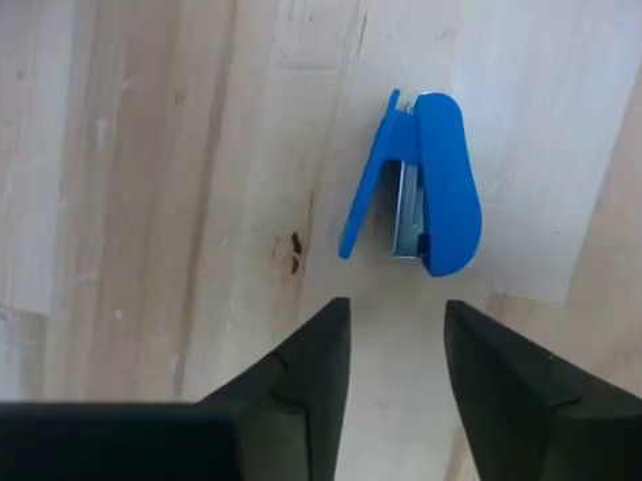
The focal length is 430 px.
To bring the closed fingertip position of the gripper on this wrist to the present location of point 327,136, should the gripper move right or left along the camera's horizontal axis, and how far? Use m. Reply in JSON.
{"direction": "left", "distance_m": 0.018}

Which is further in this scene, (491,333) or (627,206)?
(627,206)

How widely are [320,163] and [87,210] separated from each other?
57mm

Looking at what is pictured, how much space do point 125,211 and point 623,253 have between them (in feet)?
0.421

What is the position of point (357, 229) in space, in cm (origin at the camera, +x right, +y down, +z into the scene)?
(0.9, -0.3, 10.2)

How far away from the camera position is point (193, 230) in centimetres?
11.0

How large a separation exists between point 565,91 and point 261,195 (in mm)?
78

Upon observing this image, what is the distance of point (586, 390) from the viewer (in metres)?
0.058

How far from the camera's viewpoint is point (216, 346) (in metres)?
0.116

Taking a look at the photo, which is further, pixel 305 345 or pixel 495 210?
pixel 495 210

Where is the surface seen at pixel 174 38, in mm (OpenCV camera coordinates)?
(-33, -46, 101)

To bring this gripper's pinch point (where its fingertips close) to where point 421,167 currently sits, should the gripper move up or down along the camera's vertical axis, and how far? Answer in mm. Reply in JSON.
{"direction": "up", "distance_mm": 34}

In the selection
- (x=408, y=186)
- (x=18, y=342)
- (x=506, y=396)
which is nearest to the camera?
(x=506, y=396)

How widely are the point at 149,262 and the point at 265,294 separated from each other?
0.030 m

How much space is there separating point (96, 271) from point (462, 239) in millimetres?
89

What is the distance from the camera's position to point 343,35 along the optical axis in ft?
0.328

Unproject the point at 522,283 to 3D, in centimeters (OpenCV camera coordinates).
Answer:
(5.3, 1.2, 11.1)

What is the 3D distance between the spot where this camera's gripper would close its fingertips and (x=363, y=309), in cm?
1.0

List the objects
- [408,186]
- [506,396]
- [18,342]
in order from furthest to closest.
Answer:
1. [18,342]
2. [408,186]
3. [506,396]

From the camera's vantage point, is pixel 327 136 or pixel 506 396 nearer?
pixel 506 396

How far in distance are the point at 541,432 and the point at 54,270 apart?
113mm

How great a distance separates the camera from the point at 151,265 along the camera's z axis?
0.112 meters

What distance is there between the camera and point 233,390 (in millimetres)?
63

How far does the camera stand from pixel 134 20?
0.101m

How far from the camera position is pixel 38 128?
10.6cm

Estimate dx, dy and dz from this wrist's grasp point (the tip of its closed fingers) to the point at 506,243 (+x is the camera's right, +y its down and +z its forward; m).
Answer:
(0.028, -0.018, 0.001)

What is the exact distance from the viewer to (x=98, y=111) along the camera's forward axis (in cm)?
10.5
